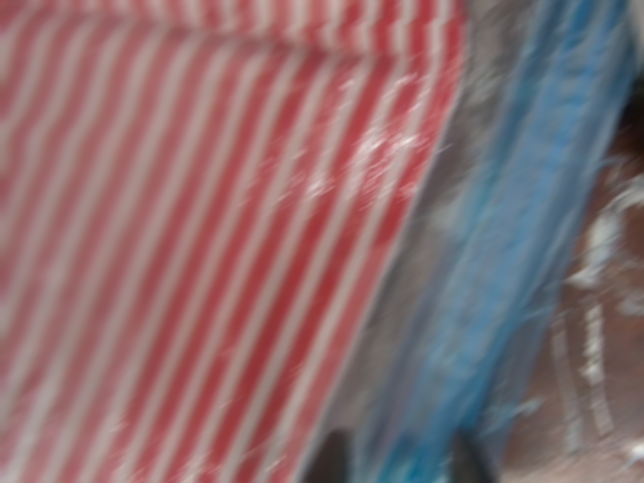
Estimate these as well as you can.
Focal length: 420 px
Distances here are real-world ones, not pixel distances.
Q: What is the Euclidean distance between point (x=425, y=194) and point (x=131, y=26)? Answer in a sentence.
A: That's roughly 8.7 cm.
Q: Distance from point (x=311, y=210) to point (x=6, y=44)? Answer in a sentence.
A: I'd say 9.2 cm.
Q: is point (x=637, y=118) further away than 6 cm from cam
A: yep
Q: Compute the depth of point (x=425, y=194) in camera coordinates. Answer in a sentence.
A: I'd say 11.0 cm.
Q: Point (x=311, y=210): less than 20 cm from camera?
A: yep
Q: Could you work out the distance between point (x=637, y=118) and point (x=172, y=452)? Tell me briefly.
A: Looks like 15.6 cm.
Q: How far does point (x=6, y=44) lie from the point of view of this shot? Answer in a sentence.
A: It's about 12.6 cm away.
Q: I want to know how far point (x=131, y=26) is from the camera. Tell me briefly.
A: Approximately 11.7 cm.
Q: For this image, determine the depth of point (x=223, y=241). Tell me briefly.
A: Maybe 12.0 cm.
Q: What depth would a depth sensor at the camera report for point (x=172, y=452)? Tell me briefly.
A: Maybe 12.7 cm.
